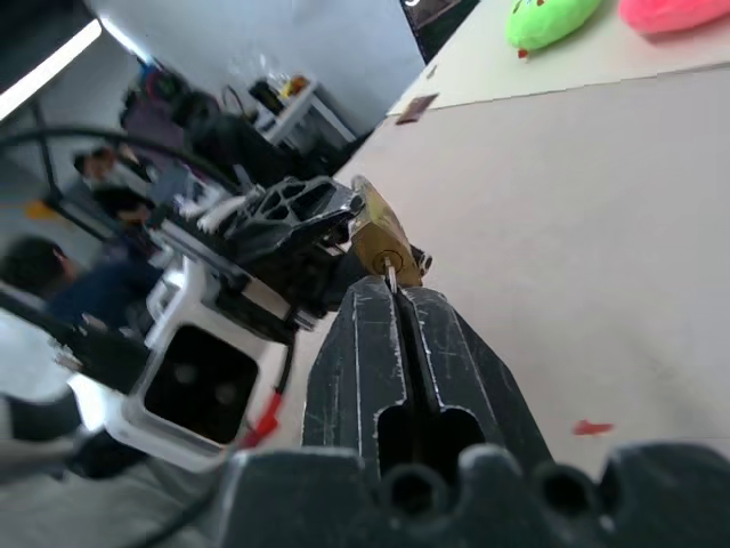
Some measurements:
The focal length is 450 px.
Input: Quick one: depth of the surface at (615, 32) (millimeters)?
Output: Approximately 364 mm.
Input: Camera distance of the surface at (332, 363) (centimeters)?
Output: Around 6.8 cm.
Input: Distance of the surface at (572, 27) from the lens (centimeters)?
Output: 39.9 cm or so.
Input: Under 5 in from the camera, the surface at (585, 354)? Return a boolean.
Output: false
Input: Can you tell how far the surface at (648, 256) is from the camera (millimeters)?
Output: Approximately 221 mm.
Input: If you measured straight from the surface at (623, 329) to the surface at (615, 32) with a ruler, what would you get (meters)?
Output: 0.286 m
